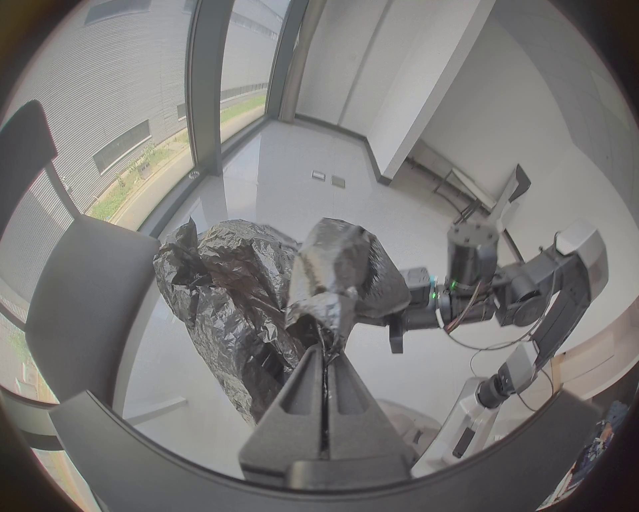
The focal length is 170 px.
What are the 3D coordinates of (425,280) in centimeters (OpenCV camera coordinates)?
(11.3, 2.5, 16.4)

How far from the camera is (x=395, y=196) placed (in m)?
1.533

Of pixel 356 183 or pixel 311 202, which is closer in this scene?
pixel 311 202

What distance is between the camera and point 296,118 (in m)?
2.043

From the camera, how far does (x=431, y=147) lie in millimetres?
1943

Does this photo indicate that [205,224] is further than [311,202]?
No

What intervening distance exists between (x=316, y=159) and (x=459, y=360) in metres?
1.931

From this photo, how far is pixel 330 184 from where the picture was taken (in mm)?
1308

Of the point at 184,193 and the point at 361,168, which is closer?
the point at 184,193

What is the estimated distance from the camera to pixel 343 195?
1.271 m

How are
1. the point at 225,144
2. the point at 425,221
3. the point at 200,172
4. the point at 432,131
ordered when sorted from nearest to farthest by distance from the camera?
1. the point at 200,172
2. the point at 225,144
3. the point at 425,221
4. the point at 432,131

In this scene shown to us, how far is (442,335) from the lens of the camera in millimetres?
831

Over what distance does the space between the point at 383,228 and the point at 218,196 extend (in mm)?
1117

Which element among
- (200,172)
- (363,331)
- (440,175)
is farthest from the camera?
(440,175)

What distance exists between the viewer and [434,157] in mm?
2023

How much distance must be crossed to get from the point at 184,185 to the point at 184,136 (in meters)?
0.288

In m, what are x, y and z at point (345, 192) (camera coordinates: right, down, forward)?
(0.206, -0.503, 1.300)

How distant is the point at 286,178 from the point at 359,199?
58.8cm

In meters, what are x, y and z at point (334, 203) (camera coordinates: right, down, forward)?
(0.110, -0.375, 1.180)

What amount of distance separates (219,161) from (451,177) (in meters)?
3.026

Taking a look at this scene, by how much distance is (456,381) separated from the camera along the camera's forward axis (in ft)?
2.232

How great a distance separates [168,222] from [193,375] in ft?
2.425

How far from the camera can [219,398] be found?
1.424 feet
